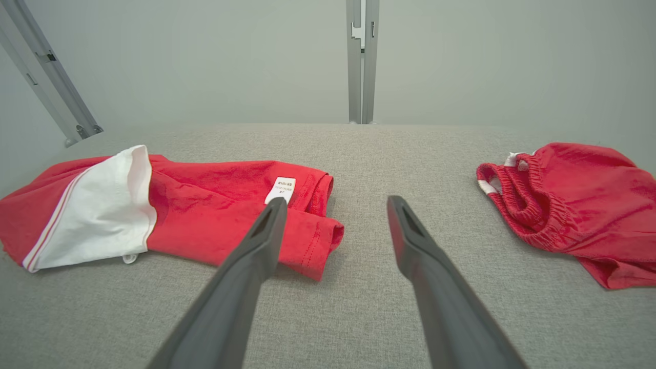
> Which of these two is further from the camera: the surface at 411,67, the surface at 183,137?
The surface at 411,67.
> camera to the surface at 290,329 distance pls
Give it in meters. Roughly is fine.
0.20 m.
> Compute the depth of the surface at 472,205 in camera coordinates. Give it in meters. Roughly is fine.
0.29 m.
> Please compute the straight-line distance between the surface at 463,201 and the surface at 183,137. Give it in meters. Roughly is fine.
0.48 m.
> Find the distance between the surface at 55,20 and the camera. Give it in meters. Roughly is fine.
0.72 m.
> Say the depth of the surface at 463,201. Give it in meters. Roughly is fine.
0.29 m.
